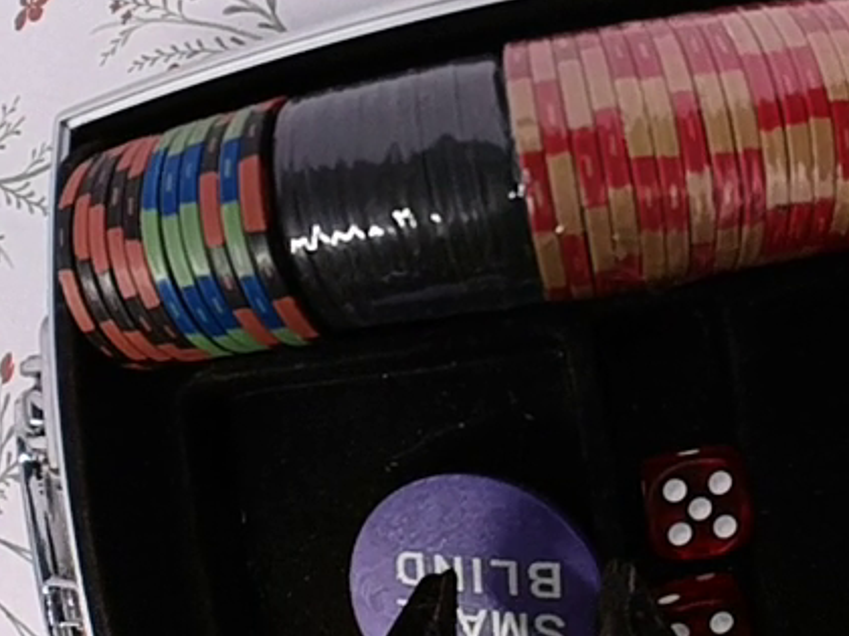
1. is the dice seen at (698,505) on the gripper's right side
yes
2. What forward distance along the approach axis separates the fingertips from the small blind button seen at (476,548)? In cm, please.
1.2 centimetres
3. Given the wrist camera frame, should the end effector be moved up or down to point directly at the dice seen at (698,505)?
up
